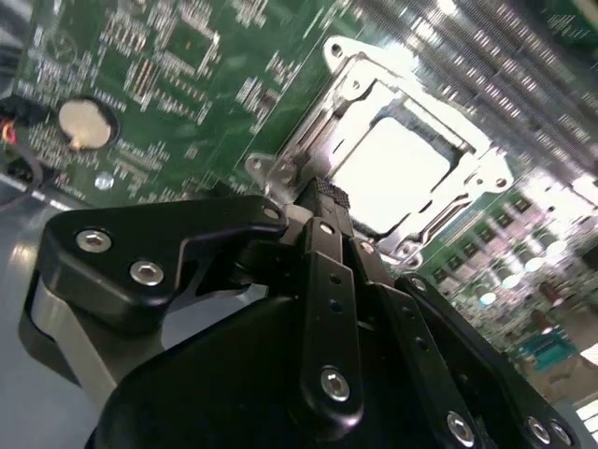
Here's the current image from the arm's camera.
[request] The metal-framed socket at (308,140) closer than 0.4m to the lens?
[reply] yep
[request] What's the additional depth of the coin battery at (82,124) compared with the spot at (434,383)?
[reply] roughly 0.073m
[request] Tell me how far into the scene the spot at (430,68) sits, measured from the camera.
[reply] roughly 0.139m
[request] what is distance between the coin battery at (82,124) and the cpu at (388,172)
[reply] roughly 0.126m
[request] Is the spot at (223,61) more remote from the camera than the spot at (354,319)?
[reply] yep
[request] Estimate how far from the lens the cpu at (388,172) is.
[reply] roughly 0.156m
